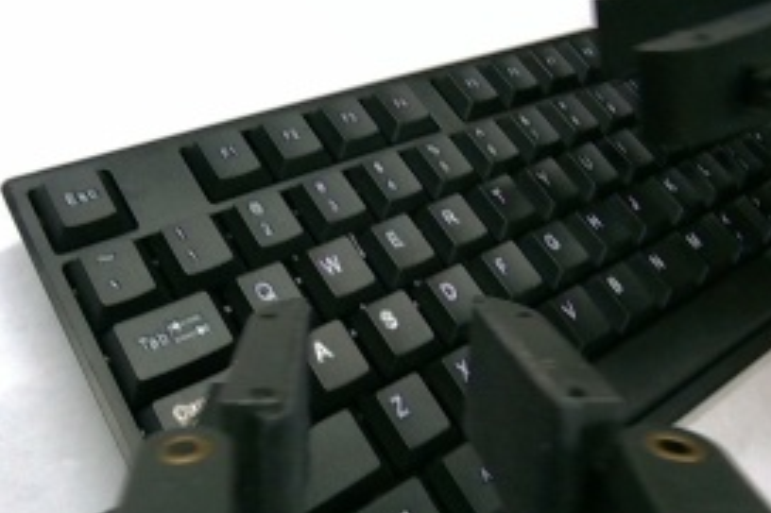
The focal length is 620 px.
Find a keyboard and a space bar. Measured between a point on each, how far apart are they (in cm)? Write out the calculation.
Keyboard: pixel (454, 185), depth: about 17.3 cm
Space bar: pixel (650, 367), depth: about 15.9 cm
Gap across the image: about 6.9 cm
Depth gap = 17.3 - 15.9 = 1.4 cm
Distance = sqrt(gap across the image^2 + depth gap^2) = sqrt(6.9^2 + 1.4^2) = 7.0 cm
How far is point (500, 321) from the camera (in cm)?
9.0
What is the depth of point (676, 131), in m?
0.133
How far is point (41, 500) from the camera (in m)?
0.128
